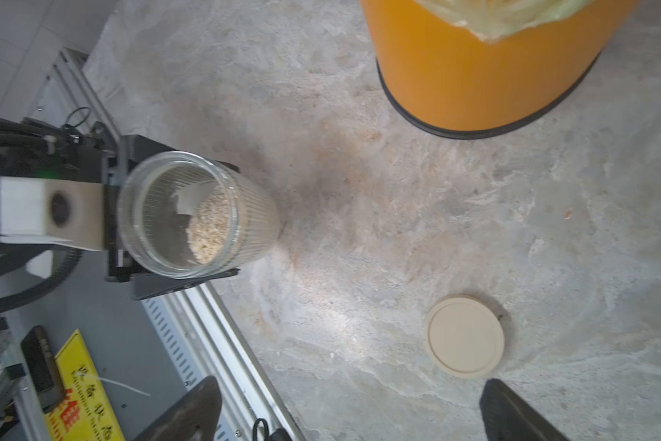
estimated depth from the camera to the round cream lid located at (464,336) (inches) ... 11.4
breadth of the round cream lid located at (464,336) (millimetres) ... 81
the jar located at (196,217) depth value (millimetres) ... 215
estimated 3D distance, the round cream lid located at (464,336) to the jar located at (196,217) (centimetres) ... 28.4
